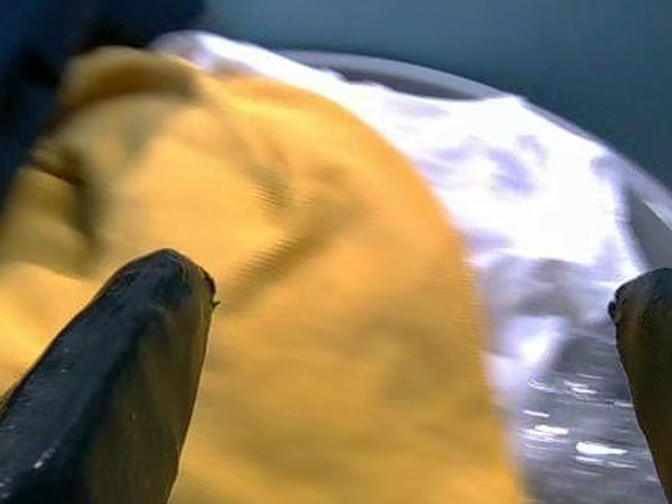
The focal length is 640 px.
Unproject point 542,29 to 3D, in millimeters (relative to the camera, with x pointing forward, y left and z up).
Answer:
(262, -86, 93)

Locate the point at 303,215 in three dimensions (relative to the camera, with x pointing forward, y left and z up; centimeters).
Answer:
(13.9, 0.7, 0.8)

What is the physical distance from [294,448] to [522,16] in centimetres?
21.1

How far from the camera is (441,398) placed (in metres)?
0.14

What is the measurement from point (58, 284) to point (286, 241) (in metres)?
0.05

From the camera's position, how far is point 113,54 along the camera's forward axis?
0.523 feet

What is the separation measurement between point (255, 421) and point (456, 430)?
4.5 cm

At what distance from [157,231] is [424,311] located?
6.0cm

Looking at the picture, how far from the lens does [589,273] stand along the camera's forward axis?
174 mm

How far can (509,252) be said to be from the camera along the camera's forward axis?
16.9cm

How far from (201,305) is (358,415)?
4.2 cm

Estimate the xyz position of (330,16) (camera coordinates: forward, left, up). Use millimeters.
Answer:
(264, 2, 97)

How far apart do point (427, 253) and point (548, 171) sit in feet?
0.24

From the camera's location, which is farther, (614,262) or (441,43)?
(441,43)

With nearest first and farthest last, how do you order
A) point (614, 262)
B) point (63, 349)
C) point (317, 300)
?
point (63, 349)
point (317, 300)
point (614, 262)

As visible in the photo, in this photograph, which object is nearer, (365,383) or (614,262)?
(365,383)

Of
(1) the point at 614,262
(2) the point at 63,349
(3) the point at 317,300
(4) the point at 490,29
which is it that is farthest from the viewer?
(4) the point at 490,29

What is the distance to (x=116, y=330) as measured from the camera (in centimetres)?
7.2

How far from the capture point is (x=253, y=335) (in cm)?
12.8

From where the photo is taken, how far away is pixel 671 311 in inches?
3.33

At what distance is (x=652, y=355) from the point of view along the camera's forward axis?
0.294 ft

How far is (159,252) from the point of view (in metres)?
0.10

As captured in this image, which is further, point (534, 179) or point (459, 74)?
point (459, 74)
